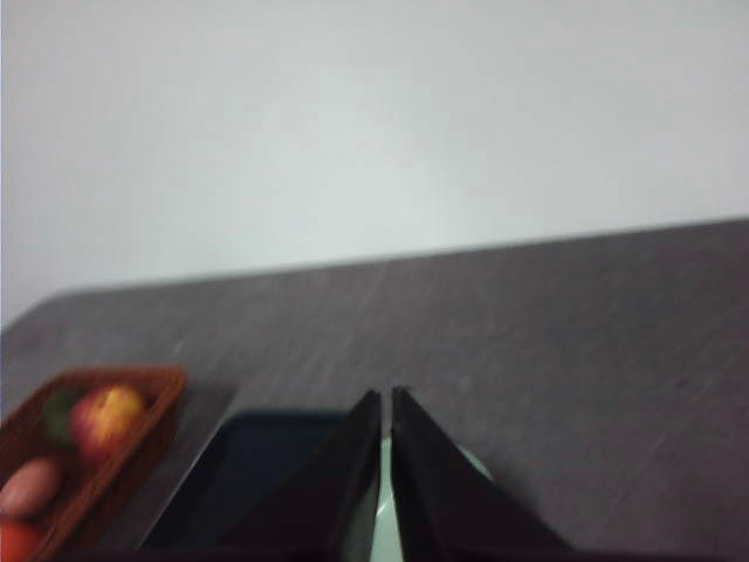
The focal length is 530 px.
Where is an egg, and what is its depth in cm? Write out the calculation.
Location: (32, 486)
Opposite edges: (13, 474), (46, 506)
Size in pixels = √((46 − 13)² + (506 − 474)²) = 46 px
Physical size ≈ 4.3 cm
Distance from the camera = focal length × physical size / size in pixels = 530 × 4.3 / 46 = 49.5 cm
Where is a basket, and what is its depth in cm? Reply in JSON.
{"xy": [91, 497], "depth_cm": 42.7}
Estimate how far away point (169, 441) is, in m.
0.544
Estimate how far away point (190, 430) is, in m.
0.565
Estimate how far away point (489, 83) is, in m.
0.642
